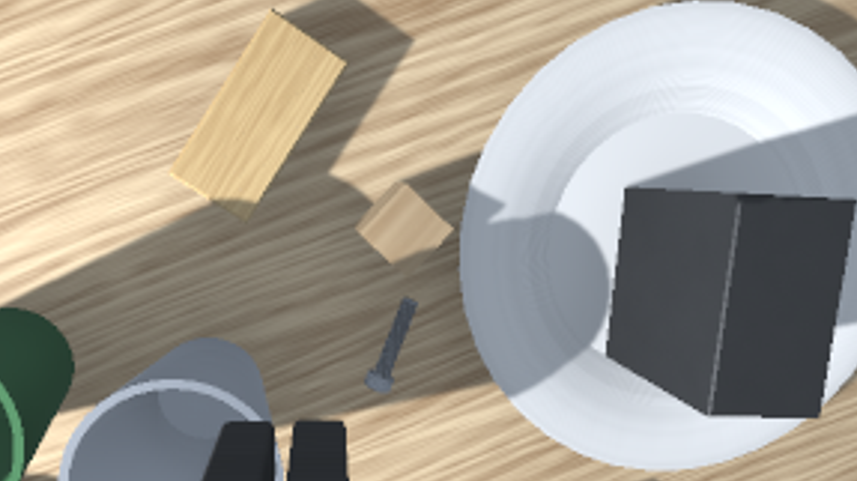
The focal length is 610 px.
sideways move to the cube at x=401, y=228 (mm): 38 to the right
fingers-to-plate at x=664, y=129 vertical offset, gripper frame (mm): 67 up
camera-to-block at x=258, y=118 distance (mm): 241
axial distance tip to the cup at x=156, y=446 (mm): 122
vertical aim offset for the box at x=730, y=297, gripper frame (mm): 9 up
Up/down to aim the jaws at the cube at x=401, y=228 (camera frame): up
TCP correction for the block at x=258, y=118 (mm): 19 to the left / 71 up
